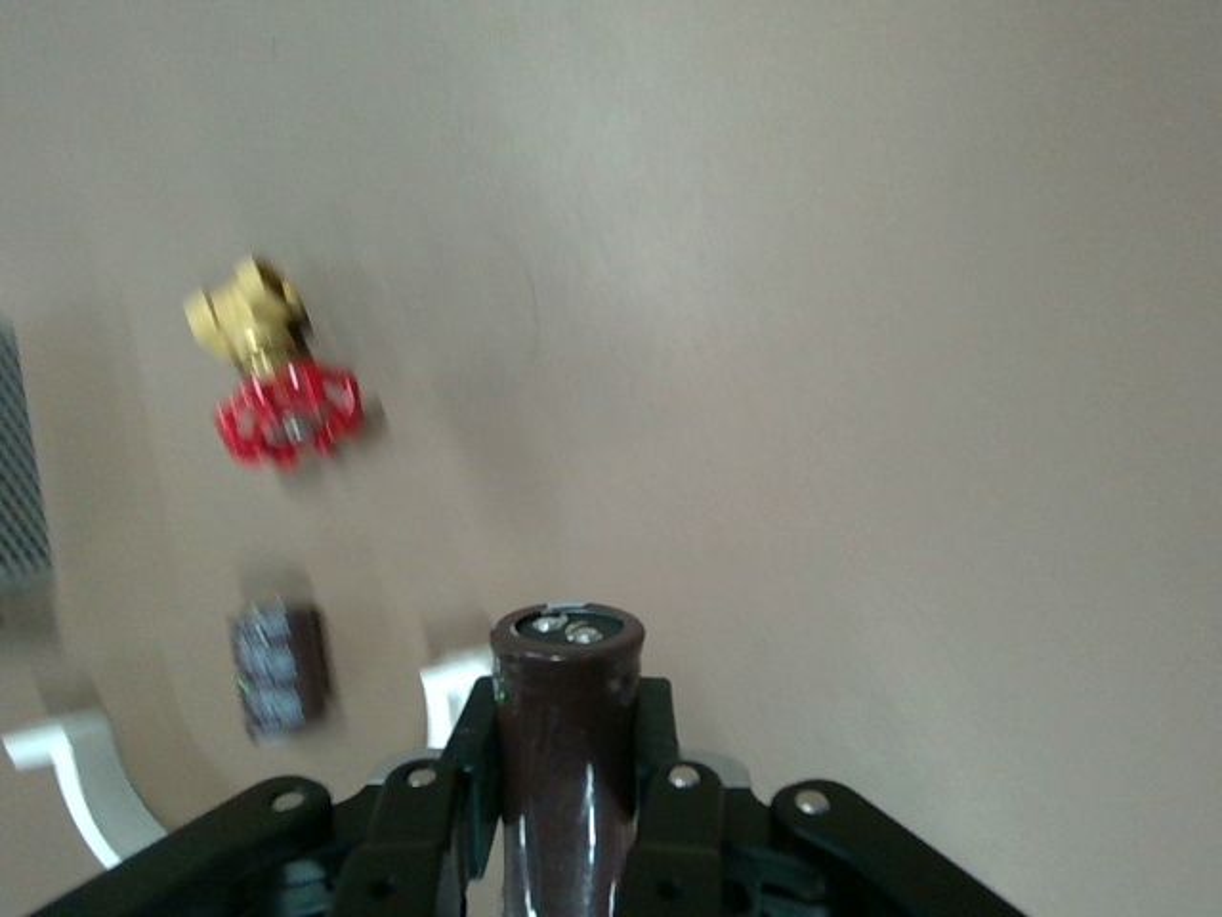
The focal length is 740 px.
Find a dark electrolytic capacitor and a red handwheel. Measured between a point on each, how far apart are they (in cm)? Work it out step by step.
Dark electrolytic capacitor: at (273, 639), depth ≈ 27.2 cm
Red handwheel: at (302, 409), depth ≈ 25.5 cm
Gap in the image plane ≈ 8.5 cm
Depth gap = 27.2 - 25.5 = 1.7 cm
Total distance = √(gap in the image plane² + depth gap²) = √(8.5² + 1.7²) = 8.7 cm
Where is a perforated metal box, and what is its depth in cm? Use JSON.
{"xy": [23, 524], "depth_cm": 30.0}
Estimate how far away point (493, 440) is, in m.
0.288
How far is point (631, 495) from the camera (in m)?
0.284
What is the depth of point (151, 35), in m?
0.296
